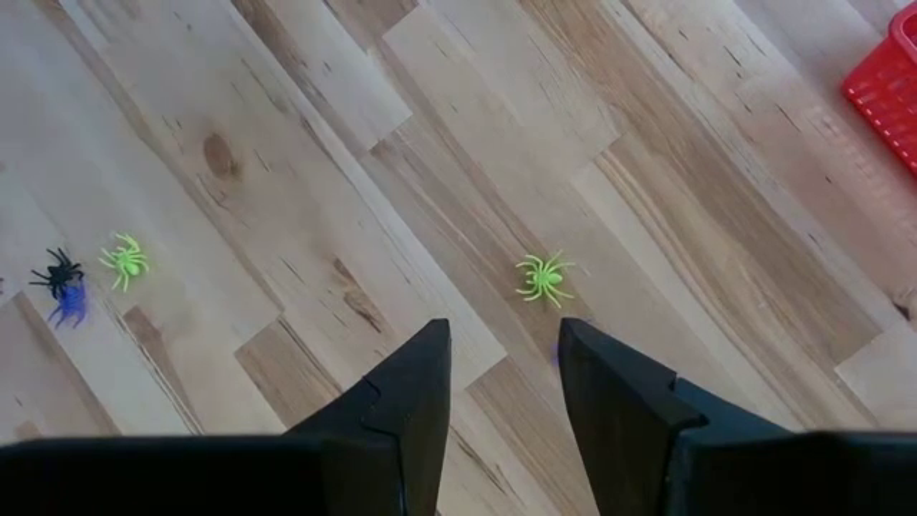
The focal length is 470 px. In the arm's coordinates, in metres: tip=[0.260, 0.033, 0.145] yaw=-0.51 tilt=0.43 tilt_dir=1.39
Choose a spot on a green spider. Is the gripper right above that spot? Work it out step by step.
Green spider: pixel (542, 273)
Going straight down, the gripper lands at: (525, 304)
Error right in the image ≈ 0.009 m
Error up in the image ≈ 0.018 m
Image right, in the arm's axes = (cos(yaw), sin(yaw)) = (cos(-0.51), sin(-0.51)) = (0.873, -0.488)
Image up, in the arm's axes = (-sin(yaw), cos(yaw)) = (0.488, 0.873)
Move = error right × image right + error up × image up = 0.009 × (0.873, -0.488) + 0.018 × (0.488, 0.873) = (0.017, 0.011) m
Goal = tip + move = (0.260, 0.033) + (0.017, 0.011) = (0.277, 0.044) m
Length of the move = √(0.017² + 0.011²) = 0.02025 m
Lined up (within 0.02 m)? 0.02025 ≥ 0.02, so no
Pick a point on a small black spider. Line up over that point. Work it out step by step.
Small black spider: pixel (65, 271)
Going straight down, the gripper lands at: (525, 304)
Error right in the image ≈ -0.290 m
Error up in the image ≈ 0.017 m
Image right, in the arm's axes = (cos(yaw), sin(yaw)) = (cos(-0.51), sin(-0.51)) = (0.873, -0.488)
Image up, in the arm's axes = (-sin(yaw), cos(yaw)) = (0.488, 0.873)
Move = error right × image right + error up × image up = -0.290 × (0.873, -0.488) + 0.017 × (0.488, 0.873) = (-0.245, 0.156) m
Goal = tip + move = (0.260, 0.033) + (-0.245, 0.156) = (0.015, 0.189) m
Length of the move = √((-0.245)² + 0.156²) = 0.290 m
Lined up before the move (within 0.02 m)? 0.290 ≥ 0.02, so no
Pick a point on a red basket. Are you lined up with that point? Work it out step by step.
Red basket: pixel (880, 85)
Going straight down, the gripper lands at: (525, 304)
Error right in the image ≈ 0.176 m
Error up in the image ≈ 0.112 m
Image right, in the arm's axes = (cos(yaw), sin(yaw)) = (cos(-0.51), sin(-0.51)) = (0.873, -0.488)
Image up, in the arm's axes = (-sin(yaw), cos(yaw)) = (0.488, 0.873)
Move = error right × image right + error up × image up = 0.176 × (0.873, -0.488) + 0.112 × (0.488, 0.873) = (0.208, 0.012) m
Goal = tip + move = (0.260, 0.033) + (0.208, 0.012) = (0.468, 0.045) m
Length of the move = √(0.208² + 0.012²) = 0.208 m
Lined up (within 0.02 m)? 0.208 ≥ 0.02, so no
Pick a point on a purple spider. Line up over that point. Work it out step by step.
Purple spider: pixel (72, 303)
Going straight down, the gripper lands at: (525, 304)
Error right in the image ≈ -0.285 m
Error up in the image ≈ -0.002 m
Image right, in the arm's axes = (cos(yaw), sin(yaw)) = (cos(-0.51), sin(-0.51)) = (0.873, -0.488)
Image up, in the arm's axes = (-sin(yaw), cos(yaw)) = (0.488, 0.873)
Move = error right × image right + error up × image up = -0.285 × (0.873, -0.488) + (-0.002) × (0.488, 0.873) = (-0.250, 0.137) m
Goal = tip + move = (0.260, 0.033) + (-0.250, 0.137) = (0.010, 0.170) m
Length of the move = √((-0.250)² + 0.137²) = 0.285 m
Lined up before the move (within 0.02 m)? 0.285 ≥ 0.02, so no
